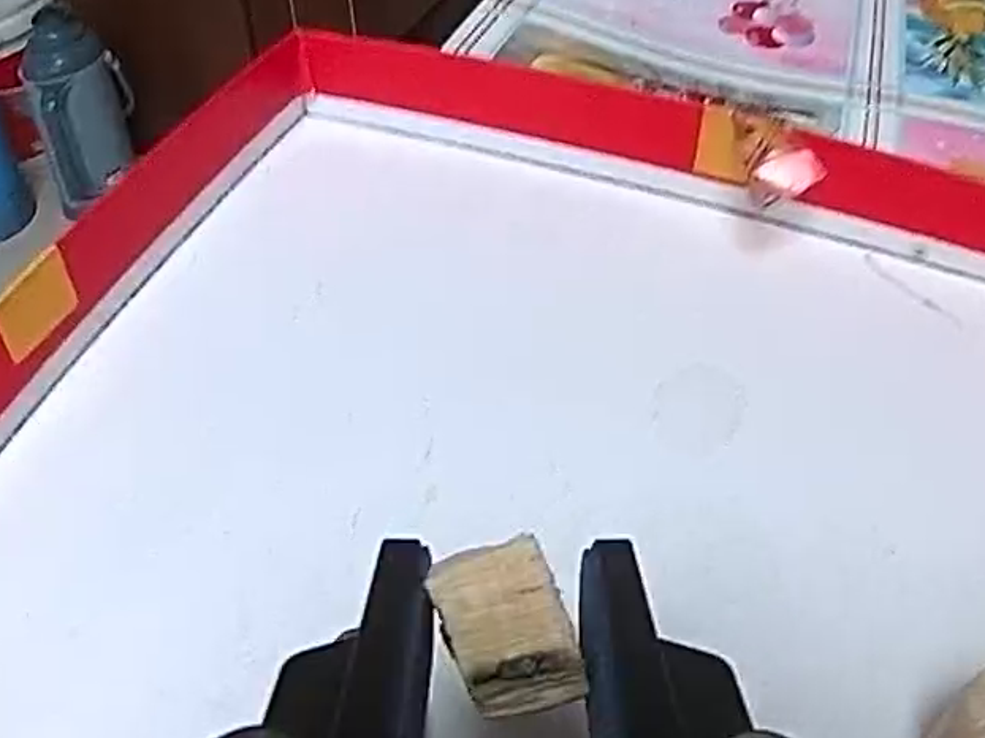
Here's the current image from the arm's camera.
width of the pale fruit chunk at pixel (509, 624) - 1.4 cm
